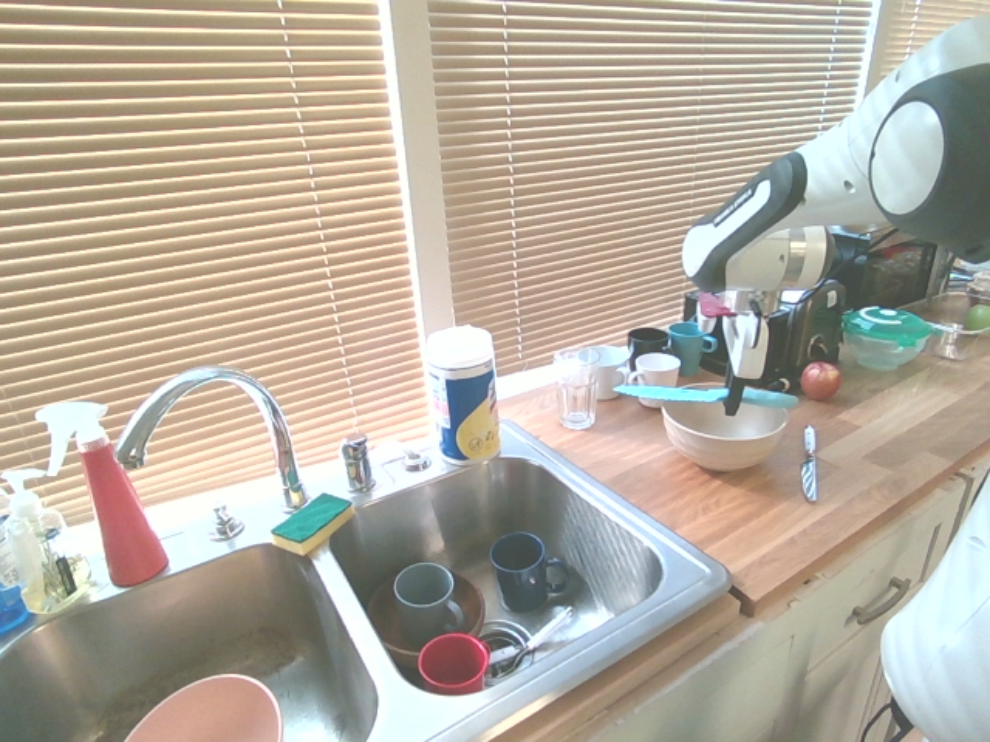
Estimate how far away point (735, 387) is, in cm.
93.6
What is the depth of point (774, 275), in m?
0.751
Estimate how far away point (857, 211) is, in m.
0.563
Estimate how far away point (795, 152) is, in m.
0.595
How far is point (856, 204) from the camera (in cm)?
55.7
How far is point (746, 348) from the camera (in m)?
0.834
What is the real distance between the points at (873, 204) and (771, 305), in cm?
32.3
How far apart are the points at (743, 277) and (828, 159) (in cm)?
20.9
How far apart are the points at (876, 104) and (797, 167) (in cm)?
9.5
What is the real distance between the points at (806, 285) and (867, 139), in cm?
28.1
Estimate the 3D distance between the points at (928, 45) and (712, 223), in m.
0.289
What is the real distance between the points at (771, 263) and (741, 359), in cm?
15.0
